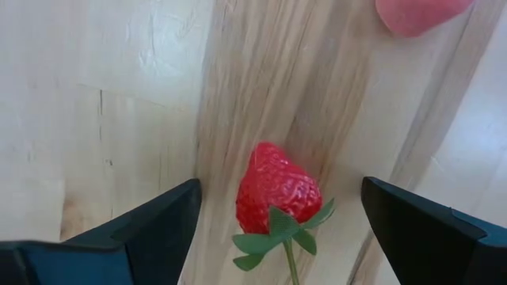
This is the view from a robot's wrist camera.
- fingertip distance (the strawberry at x=277, y=194) (mm): 26
